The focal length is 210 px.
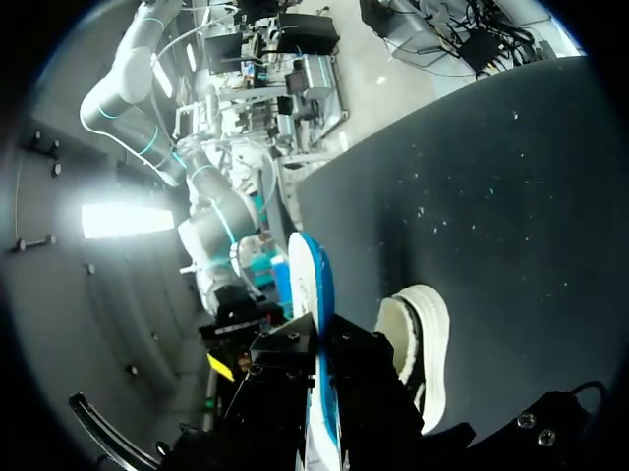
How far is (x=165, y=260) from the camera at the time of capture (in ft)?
11.999

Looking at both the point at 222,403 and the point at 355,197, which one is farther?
the point at 222,403

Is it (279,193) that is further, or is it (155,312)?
(155,312)

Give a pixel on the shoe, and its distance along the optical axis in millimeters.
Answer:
(423, 362), 176 millimeters

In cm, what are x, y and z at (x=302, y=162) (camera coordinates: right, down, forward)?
(-11.8, -52.6, 131.8)

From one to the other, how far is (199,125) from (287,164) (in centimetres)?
104.6

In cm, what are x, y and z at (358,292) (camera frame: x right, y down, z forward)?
(7.7, 10.4, 40.3)

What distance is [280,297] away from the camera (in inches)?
61.04

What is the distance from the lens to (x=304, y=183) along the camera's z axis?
24.56 inches

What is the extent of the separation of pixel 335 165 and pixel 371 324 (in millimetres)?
315

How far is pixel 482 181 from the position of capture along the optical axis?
0.404 ft

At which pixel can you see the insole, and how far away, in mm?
[316,312], 101 mm

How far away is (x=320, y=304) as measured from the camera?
3.86 inches

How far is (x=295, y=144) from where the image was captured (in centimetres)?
298.7

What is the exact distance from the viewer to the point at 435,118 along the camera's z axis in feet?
0.479

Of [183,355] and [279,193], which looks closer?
[279,193]

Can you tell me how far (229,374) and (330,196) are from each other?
1.232 ft

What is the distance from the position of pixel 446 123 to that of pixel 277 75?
2.449 m

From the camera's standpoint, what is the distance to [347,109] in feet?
5.056
